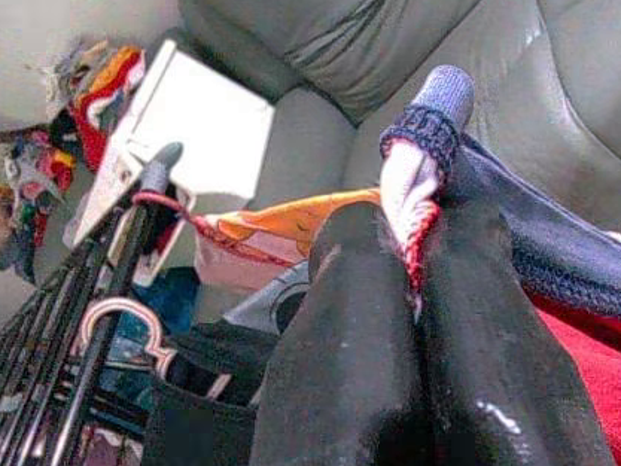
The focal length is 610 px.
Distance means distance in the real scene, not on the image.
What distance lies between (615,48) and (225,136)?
81.1cm

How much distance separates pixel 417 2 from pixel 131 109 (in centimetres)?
59.1

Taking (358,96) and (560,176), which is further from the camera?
(358,96)

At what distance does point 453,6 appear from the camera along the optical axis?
1.101 metres

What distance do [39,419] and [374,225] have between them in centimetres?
59.7

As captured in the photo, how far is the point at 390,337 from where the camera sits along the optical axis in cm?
6.4

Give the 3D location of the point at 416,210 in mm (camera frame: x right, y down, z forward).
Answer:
(15, -3, 84)

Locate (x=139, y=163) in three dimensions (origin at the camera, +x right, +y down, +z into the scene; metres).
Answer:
(-0.312, -0.129, 1.135)

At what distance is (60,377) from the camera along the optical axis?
0.626 metres

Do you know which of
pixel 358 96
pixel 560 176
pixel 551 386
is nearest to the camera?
pixel 551 386

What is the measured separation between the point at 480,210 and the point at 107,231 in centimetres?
74.7

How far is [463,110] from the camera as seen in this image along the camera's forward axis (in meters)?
0.102

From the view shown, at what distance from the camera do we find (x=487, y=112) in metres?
0.867

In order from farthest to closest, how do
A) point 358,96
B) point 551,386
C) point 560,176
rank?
point 358,96, point 560,176, point 551,386

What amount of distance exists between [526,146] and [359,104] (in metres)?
0.554

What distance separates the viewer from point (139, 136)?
1175mm

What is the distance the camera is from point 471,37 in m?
1.028

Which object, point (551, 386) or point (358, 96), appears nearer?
point (551, 386)

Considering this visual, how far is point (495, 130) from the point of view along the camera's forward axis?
829 mm

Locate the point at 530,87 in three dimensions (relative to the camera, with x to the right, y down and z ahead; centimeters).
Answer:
(30.1, -19.8, 79.5)

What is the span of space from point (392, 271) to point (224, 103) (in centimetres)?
131.7

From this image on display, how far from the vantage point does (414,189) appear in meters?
0.086
